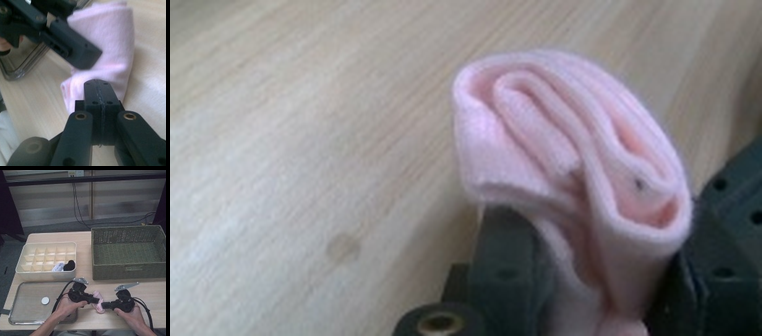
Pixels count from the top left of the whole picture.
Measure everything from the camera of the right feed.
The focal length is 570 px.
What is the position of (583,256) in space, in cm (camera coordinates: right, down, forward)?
(1.9, 1.4, 8.8)

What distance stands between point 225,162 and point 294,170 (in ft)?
0.04

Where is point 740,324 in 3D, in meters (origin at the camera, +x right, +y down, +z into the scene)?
(0.036, 0.020, 0.069)

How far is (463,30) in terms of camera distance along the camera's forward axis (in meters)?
0.15

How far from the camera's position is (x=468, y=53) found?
0.473ft

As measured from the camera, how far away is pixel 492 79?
0.10 m

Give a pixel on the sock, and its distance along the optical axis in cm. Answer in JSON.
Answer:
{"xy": [573, 131], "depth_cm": 8.7}

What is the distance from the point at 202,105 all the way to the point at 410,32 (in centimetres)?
5.0

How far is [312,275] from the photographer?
4.14 inches

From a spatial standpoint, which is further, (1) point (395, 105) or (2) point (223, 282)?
(1) point (395, 105)

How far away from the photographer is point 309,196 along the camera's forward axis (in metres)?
0.11

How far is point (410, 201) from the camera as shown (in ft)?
0.39

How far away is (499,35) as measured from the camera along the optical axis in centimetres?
15.1

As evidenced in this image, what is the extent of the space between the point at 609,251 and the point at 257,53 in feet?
0.27

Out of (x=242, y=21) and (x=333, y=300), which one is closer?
(x=333, y=300)

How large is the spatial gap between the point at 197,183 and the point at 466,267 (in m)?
0.05

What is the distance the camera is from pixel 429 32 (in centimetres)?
14.2

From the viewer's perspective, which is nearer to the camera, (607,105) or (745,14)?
(607,105)
